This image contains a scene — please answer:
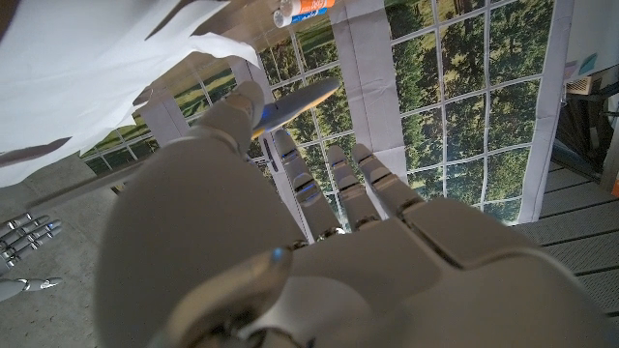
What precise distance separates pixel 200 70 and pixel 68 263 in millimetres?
864

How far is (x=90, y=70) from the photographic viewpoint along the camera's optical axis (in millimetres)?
164

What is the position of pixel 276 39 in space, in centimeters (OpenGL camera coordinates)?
(-7.5, 33.5, -56.2)

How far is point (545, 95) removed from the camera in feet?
2.086

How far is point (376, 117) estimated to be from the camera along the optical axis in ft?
2.310

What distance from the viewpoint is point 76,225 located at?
0.833 m

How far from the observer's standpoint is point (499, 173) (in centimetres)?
75.4

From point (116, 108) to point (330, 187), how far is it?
643mm

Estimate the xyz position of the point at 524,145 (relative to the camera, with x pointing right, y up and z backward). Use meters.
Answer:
(0.720, 0.100, -0.705)

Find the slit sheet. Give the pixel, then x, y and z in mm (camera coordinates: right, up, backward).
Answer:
(88, 77), at (-177, 76, -176)

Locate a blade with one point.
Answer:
(295, 101)

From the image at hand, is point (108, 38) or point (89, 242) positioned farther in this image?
point (89, 242)

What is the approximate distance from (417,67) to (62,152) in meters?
0.808

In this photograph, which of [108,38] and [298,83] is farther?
[298,83]

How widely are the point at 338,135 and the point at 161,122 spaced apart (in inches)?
25.36

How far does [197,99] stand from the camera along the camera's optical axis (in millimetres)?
737

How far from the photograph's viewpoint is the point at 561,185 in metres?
1.623

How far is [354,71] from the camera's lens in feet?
2.155

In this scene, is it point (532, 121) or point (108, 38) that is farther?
point (532, 121)
